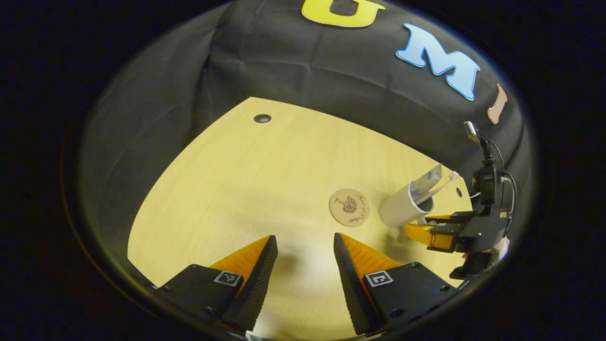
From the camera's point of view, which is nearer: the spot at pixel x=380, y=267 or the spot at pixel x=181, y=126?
The spot at pixel x=380, y=267.
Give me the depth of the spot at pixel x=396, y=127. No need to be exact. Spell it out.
Five hundred five millimetres.
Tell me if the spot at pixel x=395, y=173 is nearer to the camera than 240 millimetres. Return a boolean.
False
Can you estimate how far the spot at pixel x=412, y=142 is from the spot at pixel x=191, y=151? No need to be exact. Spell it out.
Eight hundred ten millimetres.
